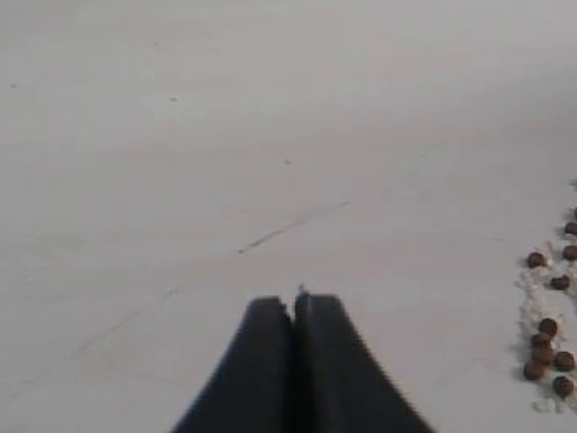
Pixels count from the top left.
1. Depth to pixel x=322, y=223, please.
39.9 centimetres
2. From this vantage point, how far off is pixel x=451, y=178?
42.1 centimetres
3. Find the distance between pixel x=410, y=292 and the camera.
36.2 centimetres
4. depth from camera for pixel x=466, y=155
43.5 centimetres
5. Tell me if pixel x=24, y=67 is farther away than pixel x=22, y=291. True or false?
True
